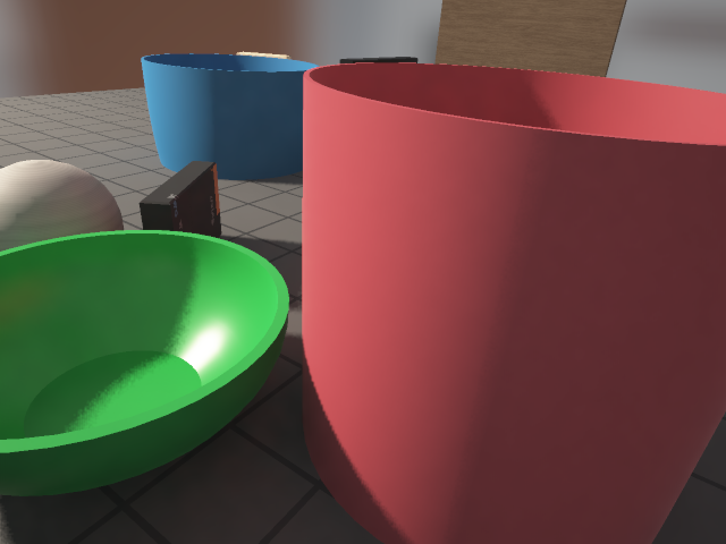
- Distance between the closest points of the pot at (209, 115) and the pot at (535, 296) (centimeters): 21.1
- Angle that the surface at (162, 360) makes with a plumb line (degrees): 90
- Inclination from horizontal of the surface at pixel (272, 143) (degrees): 86
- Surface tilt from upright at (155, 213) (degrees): 0
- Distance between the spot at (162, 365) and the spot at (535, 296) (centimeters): 14.0
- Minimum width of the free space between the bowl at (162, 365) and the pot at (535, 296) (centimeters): 0.4
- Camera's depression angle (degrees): 27
